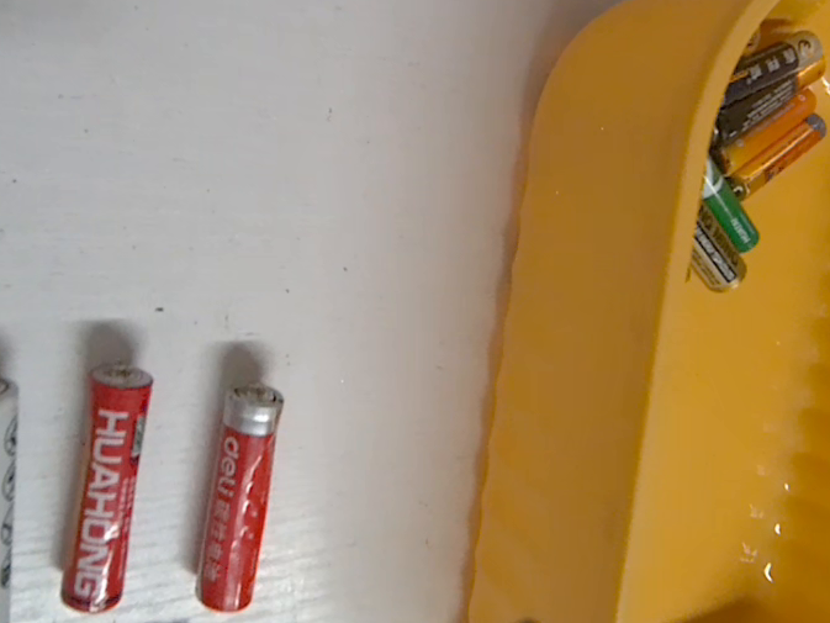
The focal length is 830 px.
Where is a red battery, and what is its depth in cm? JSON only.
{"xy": [114, 385], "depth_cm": 17.2}
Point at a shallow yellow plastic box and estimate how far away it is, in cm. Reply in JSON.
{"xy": [755, 458], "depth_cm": 28.6}
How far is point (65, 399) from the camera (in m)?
0.18
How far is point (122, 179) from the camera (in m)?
0.18
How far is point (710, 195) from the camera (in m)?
0.24
